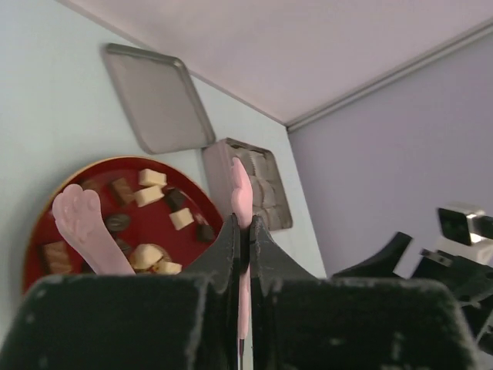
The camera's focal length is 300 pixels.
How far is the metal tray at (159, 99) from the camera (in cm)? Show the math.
True size: about 18.6 cm
Edge pixels: (138, 49), (181, 149)
Size in the image = sqrt((181 - 138)^2 + (149 - 49)^2) = 109 px
Distance = focal length * true size / size in the image = 300 * 18.6 / 109 = 51.2 cm
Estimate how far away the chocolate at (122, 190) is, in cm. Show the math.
True size: about 3.3 cm
Edge pixels: (116, 180), (129, 203)
Size in the image = sqrt((129 - 116)^2 + (203 - 180)^2) = 26 px
Distance = focal length * true size / size in the image = 300 * 3.3 / 26 = 38.1 cm
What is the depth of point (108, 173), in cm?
38.1
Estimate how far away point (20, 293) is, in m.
0.272
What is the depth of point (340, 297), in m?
0.033
